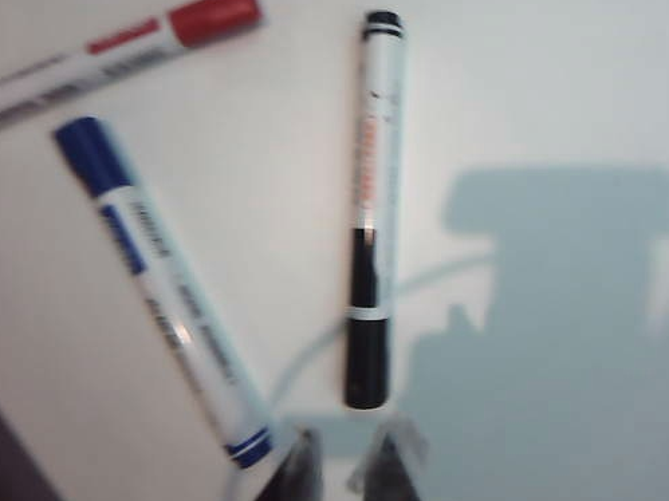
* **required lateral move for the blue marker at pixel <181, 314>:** left
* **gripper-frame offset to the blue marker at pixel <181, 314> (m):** 0.074 left / 0.070 down / 0.102 forward
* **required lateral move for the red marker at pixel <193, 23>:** left
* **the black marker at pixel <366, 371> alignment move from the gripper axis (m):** 0.007 left / 0.083 down
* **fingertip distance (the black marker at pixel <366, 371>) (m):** 0.121
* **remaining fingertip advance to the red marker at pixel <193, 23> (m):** 0.164
